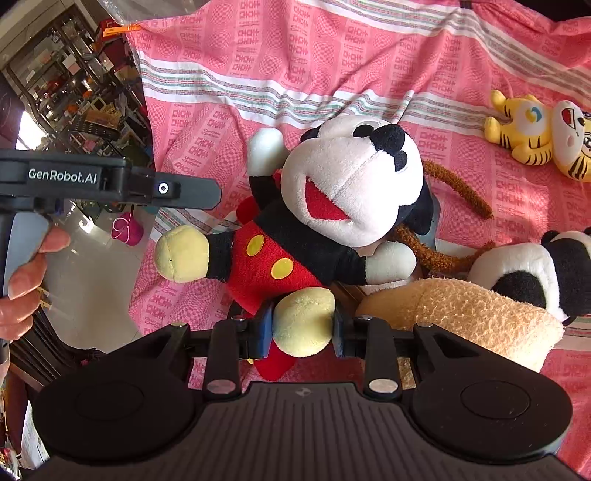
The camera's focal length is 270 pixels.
From the viewpoint of this photo, the point at (x=326, y=260) is 16.3 cm away.
The estimated depth of the point at (x=222, y=223) from the camera is 34.3 cm.
The z-distance from the camera to the point at (x=432, y=150) is 31.5 cm.
From the camera's viewpoint, the closer of the point at (x=140, y=276) and the point at (x=280, y=95) is the point at (x=140, y=276).
